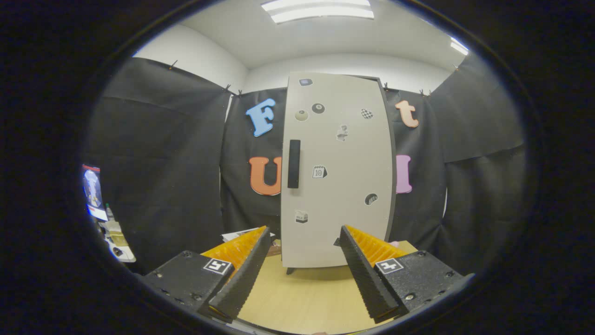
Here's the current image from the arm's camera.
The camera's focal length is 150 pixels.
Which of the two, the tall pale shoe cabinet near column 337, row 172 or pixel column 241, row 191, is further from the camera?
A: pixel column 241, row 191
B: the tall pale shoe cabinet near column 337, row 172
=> A
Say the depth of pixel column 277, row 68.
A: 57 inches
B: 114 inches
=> A
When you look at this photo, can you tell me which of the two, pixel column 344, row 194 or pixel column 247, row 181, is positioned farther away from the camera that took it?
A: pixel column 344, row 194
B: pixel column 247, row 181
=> B
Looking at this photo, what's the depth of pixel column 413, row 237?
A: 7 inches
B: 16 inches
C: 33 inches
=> C
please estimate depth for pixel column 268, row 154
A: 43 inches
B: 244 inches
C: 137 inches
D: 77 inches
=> A
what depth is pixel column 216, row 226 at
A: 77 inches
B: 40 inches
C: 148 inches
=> B
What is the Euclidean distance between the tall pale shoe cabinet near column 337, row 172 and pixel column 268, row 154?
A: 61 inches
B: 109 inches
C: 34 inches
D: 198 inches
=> C
